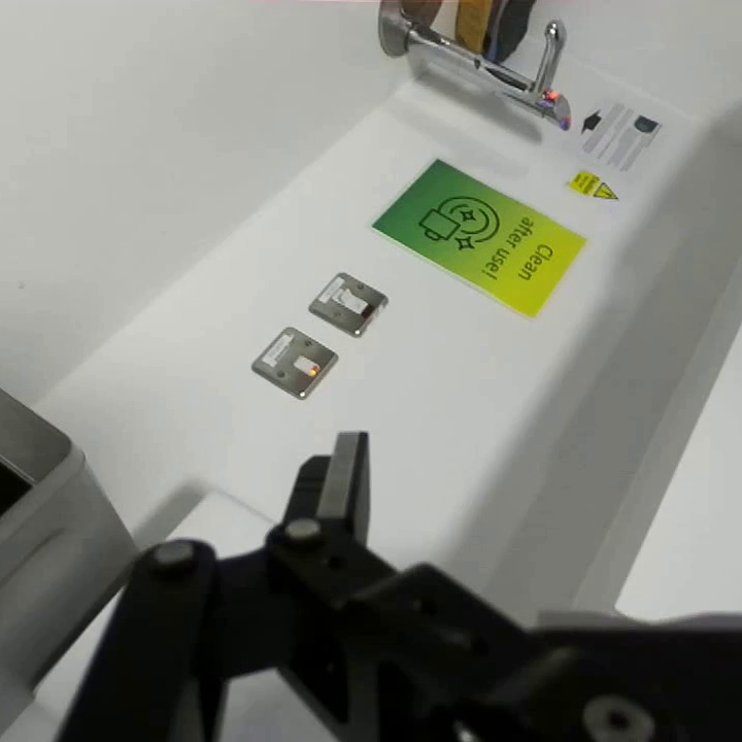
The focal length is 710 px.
When handing tools across in bottom-to-top image order, which of the green-yellow sign or the chrome tap passes over first?
A: the green-yellow sign B: the chrome tap
Answer: A
Cutting away the image from the bottom up, is the chrome tap gone before the green-yellow sign?
A: no B: yes
Answer: A
